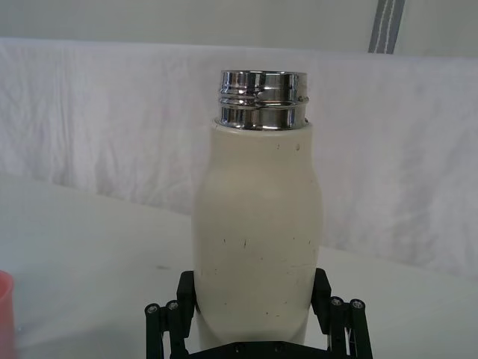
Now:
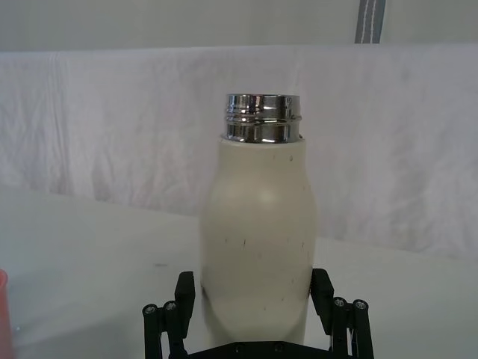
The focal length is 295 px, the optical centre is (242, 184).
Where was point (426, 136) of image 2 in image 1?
[436, 151]
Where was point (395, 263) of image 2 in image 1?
[397, 277]
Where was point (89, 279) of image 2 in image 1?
[90, 279]
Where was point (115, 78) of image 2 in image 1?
[123, 72]
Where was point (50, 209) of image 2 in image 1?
[52, 201]
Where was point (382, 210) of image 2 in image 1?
[386, 222]
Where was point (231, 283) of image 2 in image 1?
[244, 320]
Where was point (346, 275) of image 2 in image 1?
[347, 288]
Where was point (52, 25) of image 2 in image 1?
[61, 12]
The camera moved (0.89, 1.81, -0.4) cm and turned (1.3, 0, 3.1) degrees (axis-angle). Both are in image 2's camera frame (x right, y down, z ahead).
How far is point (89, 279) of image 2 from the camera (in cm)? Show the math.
Same point in image 1: (90, 279)
Lens distortion: small
Corrected for the turn = (90, 279) rotated by (-1.3, 0, -3.1) degrees = (94, 295)
Disparity in y = 295 − 279 = 16 px
Pixels from centre = 295 − 184 = 111 px
Depth = (focal length × move down − pixels from centre × move ahead) / disparity = (295 × 1.81 − 111 × (-0.4)) / 16 = (533.95 − (-44.4)) / 16 = 578.35 / 16 = 36.1 cm
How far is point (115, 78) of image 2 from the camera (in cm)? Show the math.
Same point in image 1: (123, 72)
Lens distortion: small
Corrected for the turn = (123, 72) rotated by (-1.3, 0, -3.1) degrees = (118, 86)
Disparity in y = 86 − 78 = 8 px, too small to triangulate
Estimated depth ≈ 60.3 cm
